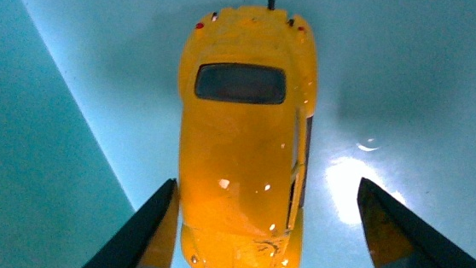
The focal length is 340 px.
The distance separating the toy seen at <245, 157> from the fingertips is 0.015 m.
